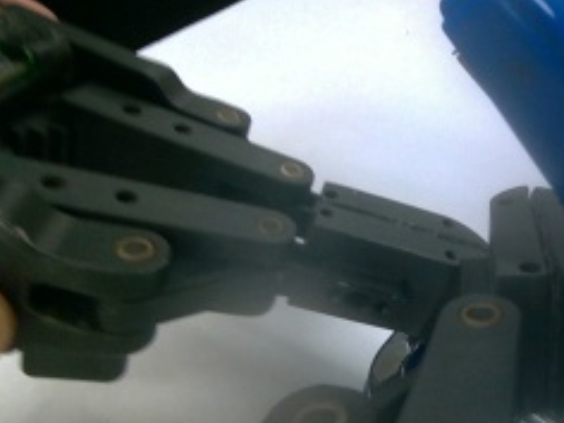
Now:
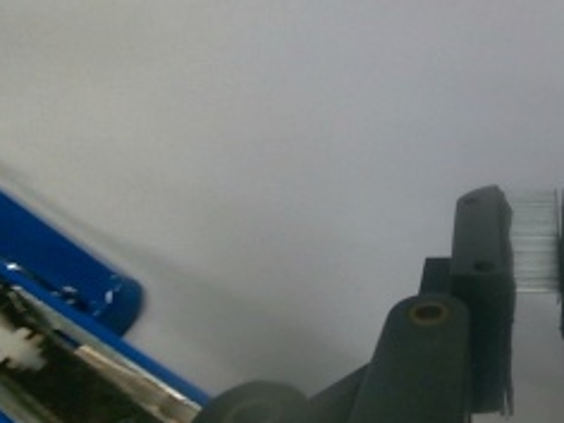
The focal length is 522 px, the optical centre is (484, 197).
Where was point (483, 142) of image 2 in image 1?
out of view
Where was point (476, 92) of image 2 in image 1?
out of view
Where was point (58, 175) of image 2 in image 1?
out of view
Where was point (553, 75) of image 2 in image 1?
out of view
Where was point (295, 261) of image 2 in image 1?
out of view
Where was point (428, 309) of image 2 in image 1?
on the gripper
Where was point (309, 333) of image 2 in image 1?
out of view
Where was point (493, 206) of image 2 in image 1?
on the gripper
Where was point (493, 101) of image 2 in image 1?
out of view
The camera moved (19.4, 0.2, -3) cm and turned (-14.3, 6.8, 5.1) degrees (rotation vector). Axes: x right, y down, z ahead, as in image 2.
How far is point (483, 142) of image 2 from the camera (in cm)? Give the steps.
Match in image 1: out of view, so can't triangulate
Estimated depth ~ 17.6 cm
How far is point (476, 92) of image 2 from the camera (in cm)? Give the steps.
Match in image 1: out of view, so can't triangulate
Estimated depth ~ 19.0 cm
